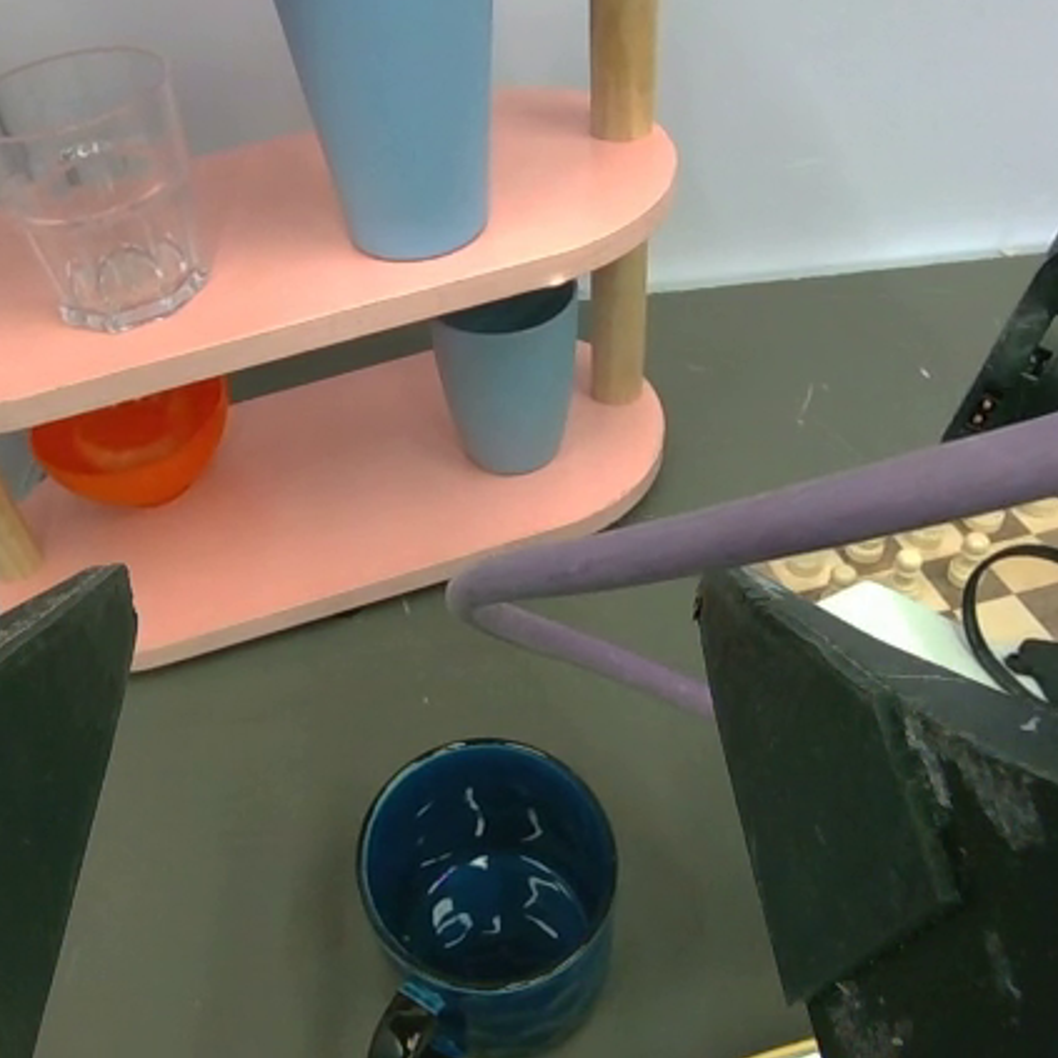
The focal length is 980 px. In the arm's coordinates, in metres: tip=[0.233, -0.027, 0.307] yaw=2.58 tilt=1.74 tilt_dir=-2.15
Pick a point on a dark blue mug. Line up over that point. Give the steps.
Dark blue mug: pixel (483, 846)
Spot straight below the gripper: below the image
Error right in the image: about -0.007 m
Error up in the image: about 0.096 m
Image right, in the arm's axes = (cos(yaw), sin(yaw)) = (cos(2.58), sin(2.58)) = (-0.846, 0.533)
Image up, in the arm's axes = (-sin(yaw), cos(yaw)) = (-0.533, -0.846)
Move = error right * image right + error up * image up = -0.007 * (-0.846, 0.533) + 0.096 * (-0.533, -0.846) = (-0.045, -0.085) m
Target = tip + move = (0.233, -0.027) + (-0.045, -0.085) = (0.188, -0.112) m
Distance to move = sqrt((-0.045)^2 + (-0.085)^2) = 0.096 m
Lined up already (within 0.02 m)? 0.096 >= 0.02, so no
